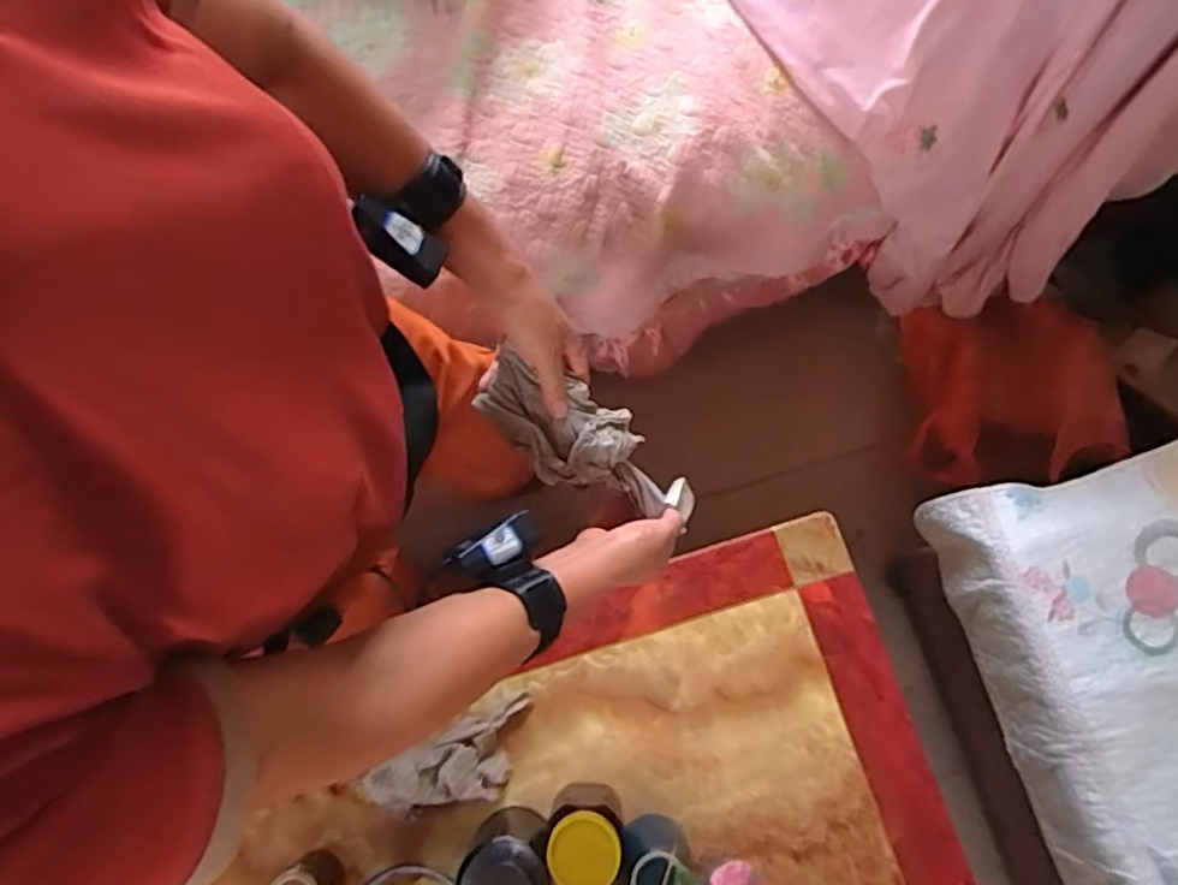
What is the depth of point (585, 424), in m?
0.625
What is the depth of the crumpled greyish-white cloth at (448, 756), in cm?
87.7
